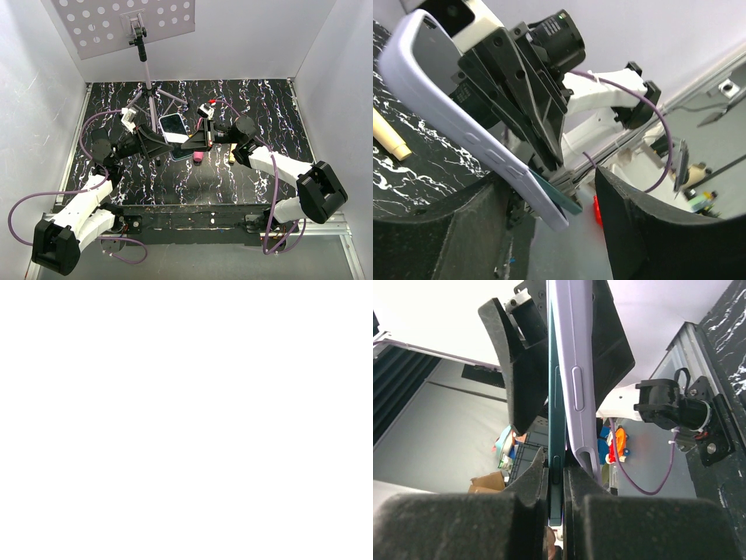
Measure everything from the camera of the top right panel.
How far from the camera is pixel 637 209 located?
3.02 inches

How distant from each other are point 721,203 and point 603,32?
2548 millimetres

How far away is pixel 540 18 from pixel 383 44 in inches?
16.85

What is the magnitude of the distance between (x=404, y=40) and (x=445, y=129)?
3.1 centimetres

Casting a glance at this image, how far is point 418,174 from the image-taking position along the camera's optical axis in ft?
1.438

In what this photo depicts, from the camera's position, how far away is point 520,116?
0.185m

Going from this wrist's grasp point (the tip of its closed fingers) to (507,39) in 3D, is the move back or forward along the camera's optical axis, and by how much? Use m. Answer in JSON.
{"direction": "forward", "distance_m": 0.038}

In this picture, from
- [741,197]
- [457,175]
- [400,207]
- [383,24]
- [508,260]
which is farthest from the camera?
[741,197]

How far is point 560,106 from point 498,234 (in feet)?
0.489

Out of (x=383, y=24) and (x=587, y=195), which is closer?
(x=383, y=24)

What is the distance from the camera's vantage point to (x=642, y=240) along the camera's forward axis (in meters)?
0.066

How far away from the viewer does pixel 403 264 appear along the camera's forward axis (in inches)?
1.95

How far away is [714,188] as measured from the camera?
2517 mm

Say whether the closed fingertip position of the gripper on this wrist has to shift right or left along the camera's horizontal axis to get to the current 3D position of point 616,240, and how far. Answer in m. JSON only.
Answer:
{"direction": "right", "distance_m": 0.027}

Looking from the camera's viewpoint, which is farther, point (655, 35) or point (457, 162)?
point (655, 35)

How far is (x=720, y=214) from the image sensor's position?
7.664 ft

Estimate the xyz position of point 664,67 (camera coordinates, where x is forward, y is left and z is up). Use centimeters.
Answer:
(74.5, -36.0, 24.3)

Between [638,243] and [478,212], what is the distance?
0.187 feet

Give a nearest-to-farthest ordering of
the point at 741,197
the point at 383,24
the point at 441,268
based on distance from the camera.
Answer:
the point at 441,268, the point at 383,24, the point at 741,197

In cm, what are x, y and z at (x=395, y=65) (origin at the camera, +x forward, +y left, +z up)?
(6.9, 4.9, 2.3)

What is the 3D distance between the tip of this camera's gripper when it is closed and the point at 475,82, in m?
0.106

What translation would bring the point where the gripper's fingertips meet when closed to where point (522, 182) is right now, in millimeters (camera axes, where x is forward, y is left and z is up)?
(-33, 15, -2)

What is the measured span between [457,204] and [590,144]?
474 mm

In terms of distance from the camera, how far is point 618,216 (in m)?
0.089

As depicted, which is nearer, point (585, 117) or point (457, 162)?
point (457, 162)

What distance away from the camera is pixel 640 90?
0.432 meters

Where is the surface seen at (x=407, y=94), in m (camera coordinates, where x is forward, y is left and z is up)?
(0.072, 0.047, 0.015)
